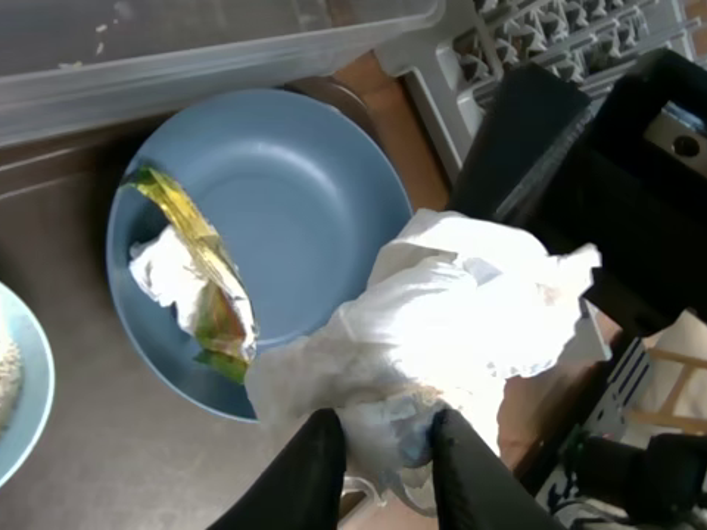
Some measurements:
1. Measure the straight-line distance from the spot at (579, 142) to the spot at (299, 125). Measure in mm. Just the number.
220
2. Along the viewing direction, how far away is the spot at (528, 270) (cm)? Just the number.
10.7
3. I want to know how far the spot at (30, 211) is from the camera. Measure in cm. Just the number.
26.4
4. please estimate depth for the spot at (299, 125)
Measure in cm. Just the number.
31.8
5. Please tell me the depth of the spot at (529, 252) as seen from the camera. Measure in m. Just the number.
0.106
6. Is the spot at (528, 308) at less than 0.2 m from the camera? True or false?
true
